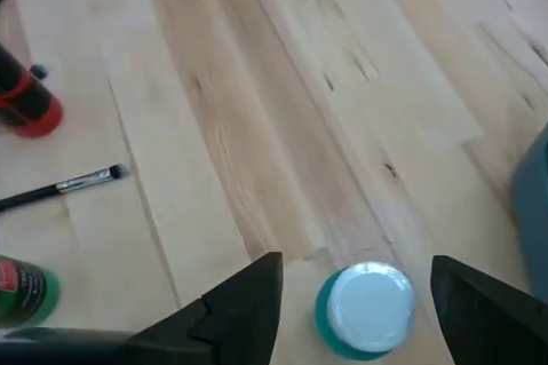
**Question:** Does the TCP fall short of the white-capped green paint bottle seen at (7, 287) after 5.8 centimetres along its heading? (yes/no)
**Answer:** No

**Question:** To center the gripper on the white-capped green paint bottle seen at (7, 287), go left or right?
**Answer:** Left

